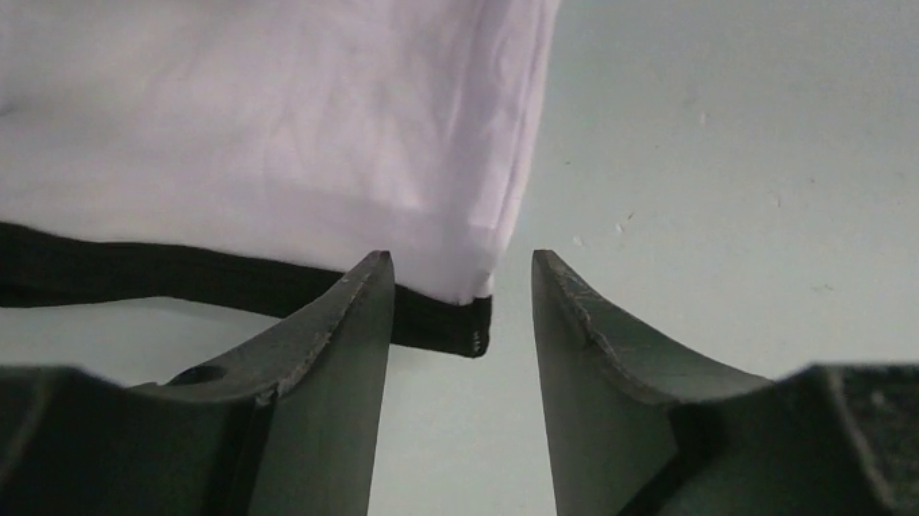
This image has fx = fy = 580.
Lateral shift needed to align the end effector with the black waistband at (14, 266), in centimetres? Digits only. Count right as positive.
-16.0
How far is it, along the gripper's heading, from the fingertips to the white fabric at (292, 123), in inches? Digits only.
2.4
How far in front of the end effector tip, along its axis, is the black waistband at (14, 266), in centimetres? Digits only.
3.1
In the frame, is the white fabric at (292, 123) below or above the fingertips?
above
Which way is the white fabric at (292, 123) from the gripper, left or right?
left
